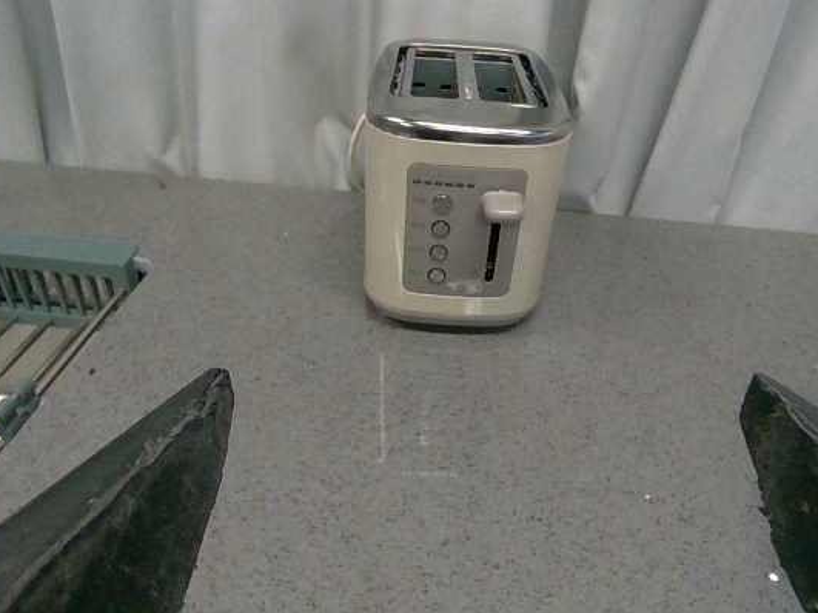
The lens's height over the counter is 32 cm.
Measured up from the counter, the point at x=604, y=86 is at 16 cm.
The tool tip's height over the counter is 25 cm.
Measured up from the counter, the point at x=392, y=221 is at 11 cm.
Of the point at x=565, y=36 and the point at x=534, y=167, the point at x=534, y=167 is lower.
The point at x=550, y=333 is 0 cm above the counter.
